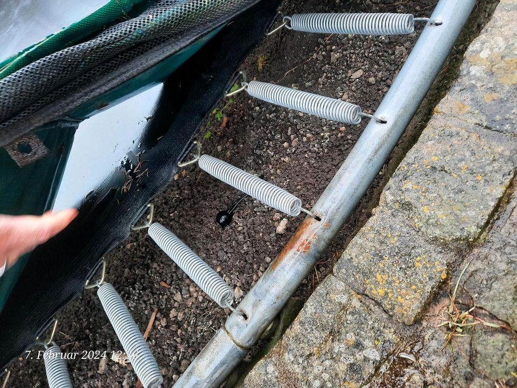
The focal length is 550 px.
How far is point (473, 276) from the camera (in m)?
0.722
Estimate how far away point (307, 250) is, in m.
0.832
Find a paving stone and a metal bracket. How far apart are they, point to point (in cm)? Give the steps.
Paving stone: pixel (393, 267), depth ≈ 76.1 cm
Metal bracket: pixel (27, 149), depth ≈ 77.1 cm
Gap across the image ≈ 53.6 cm
Depth gap = 77.1 - 76.1 = 1.0 cm
Straight-line distance = √(gap across the image² + depth gap²) = √(53.6² + 1.0²) = 53.6 cm
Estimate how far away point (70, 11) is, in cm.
97.2
